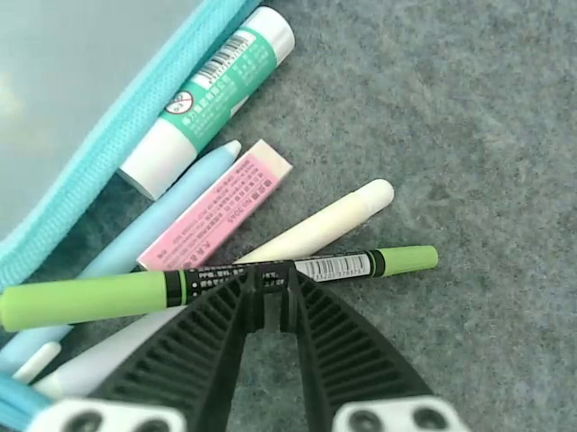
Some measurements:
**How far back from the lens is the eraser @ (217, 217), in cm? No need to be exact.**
~14 centimetres.

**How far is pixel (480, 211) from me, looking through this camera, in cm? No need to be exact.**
~17 centimetres.

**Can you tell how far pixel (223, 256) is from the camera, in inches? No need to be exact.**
~6 inches.

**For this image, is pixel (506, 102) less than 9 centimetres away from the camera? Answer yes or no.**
No.

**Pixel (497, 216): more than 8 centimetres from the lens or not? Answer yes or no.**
Yes.

